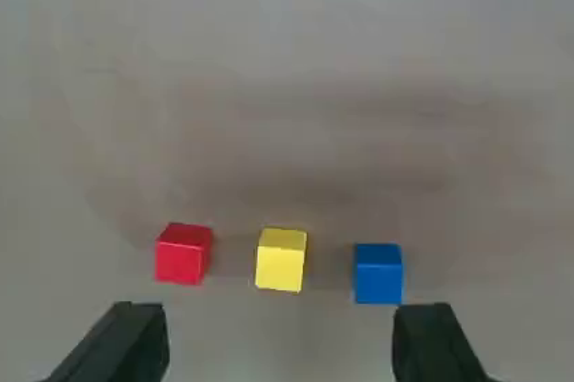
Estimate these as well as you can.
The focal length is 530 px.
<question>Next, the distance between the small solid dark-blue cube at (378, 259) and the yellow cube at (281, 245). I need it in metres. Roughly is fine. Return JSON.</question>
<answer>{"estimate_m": 0.11}</answer>
